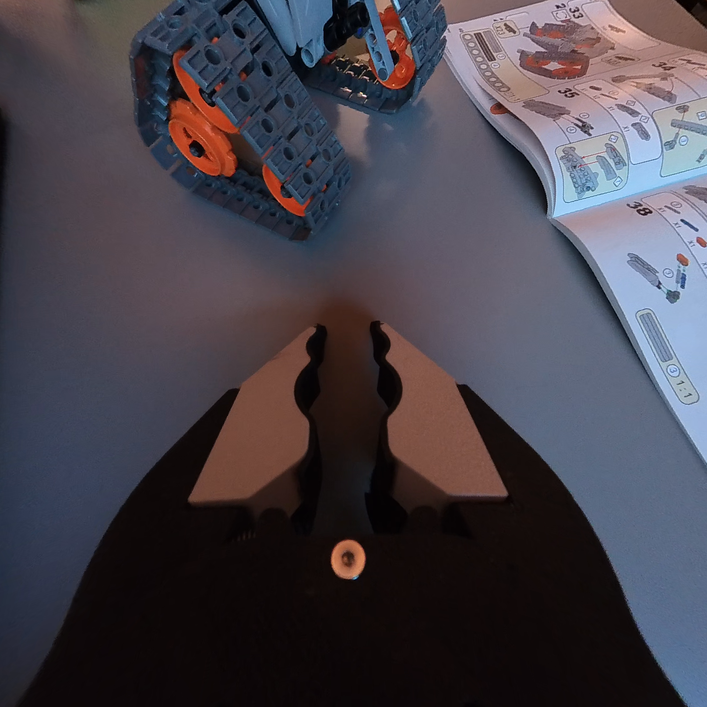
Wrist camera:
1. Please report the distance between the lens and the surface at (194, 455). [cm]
The camera is 7.3 centimeters from the surface at (194, 455).
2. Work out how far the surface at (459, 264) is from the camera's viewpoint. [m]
Its depth is about 0.165 meters.
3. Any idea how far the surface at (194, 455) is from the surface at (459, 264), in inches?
About 6.0 inches.
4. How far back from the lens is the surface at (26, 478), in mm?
About 139 millimeters.
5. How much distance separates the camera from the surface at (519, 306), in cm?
The surface at (519, 306) sits about 15.6 centimeters away.
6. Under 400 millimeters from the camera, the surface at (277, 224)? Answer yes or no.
Yes.
